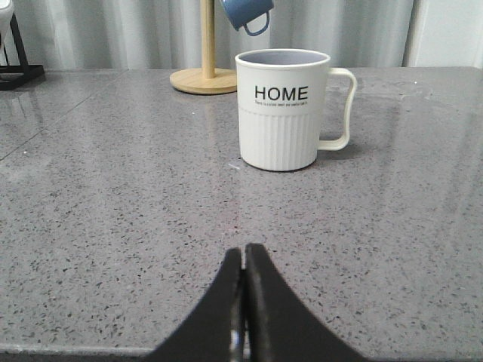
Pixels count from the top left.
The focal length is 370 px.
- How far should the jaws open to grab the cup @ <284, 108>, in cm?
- Roughly 10.4 cm.
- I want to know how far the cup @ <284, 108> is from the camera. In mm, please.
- Roughly 314 mm.
